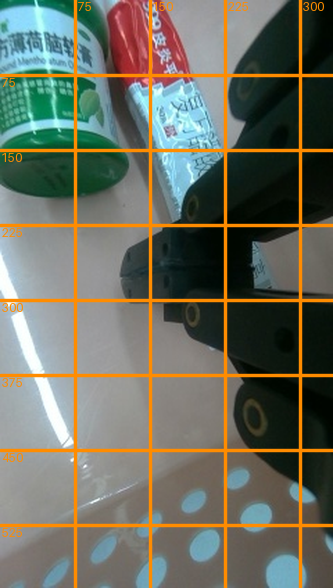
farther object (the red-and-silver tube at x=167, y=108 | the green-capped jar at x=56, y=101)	the red-and-silver tube
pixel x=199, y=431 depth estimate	0.12 m
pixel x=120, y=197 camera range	0.11 m
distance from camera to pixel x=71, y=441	0.11 m
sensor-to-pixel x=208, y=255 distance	0.08 m
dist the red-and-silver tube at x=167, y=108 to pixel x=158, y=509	0.14 m
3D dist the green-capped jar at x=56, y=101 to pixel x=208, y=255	0.05 m
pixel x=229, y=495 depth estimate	0.09 m
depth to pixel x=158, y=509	0.10 m
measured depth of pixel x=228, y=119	0.12 m
